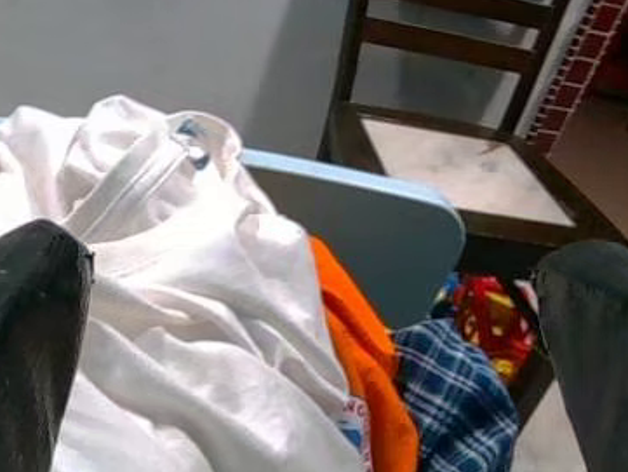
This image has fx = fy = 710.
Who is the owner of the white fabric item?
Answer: The photograph does not show who owns it, so I cannot tell.
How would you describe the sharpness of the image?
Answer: Somewhat soft, with limited fine detail
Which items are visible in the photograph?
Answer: Several garments or cloths, a chair, a light blue panel and gripper fingers
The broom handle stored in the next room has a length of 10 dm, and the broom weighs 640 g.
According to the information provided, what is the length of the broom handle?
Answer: 10 dm
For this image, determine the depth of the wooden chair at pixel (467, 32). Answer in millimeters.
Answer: 1257
